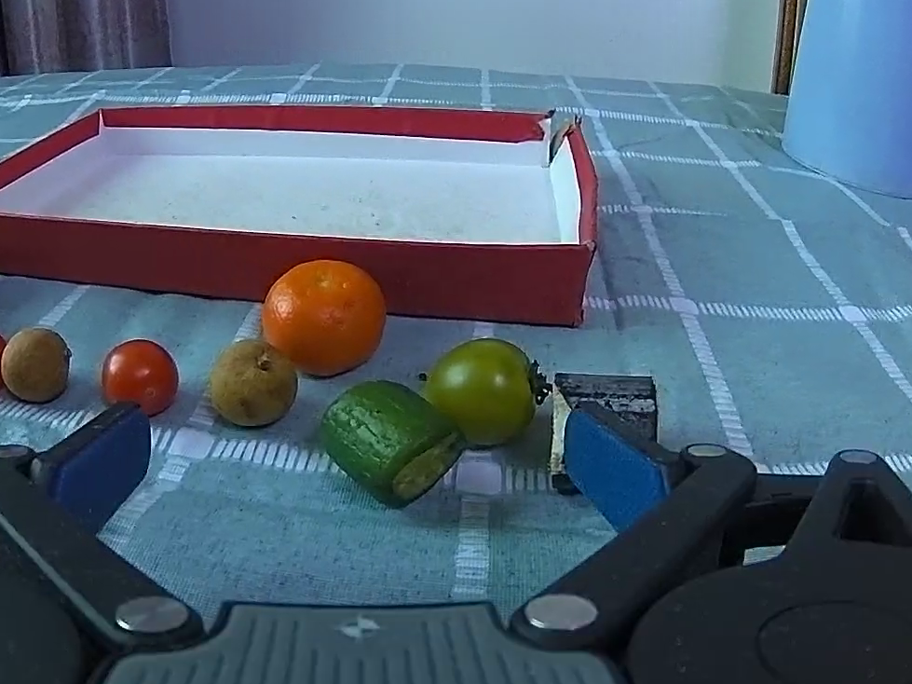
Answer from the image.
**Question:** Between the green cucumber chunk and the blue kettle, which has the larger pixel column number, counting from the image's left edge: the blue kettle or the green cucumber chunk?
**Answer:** the blue kettle

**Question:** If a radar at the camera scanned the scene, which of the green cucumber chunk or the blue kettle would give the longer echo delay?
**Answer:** the blue kettle

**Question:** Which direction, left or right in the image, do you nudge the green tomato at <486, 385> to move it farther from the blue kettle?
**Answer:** left

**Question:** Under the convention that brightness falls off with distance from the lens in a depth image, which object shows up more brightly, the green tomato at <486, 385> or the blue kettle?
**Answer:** the green tomato

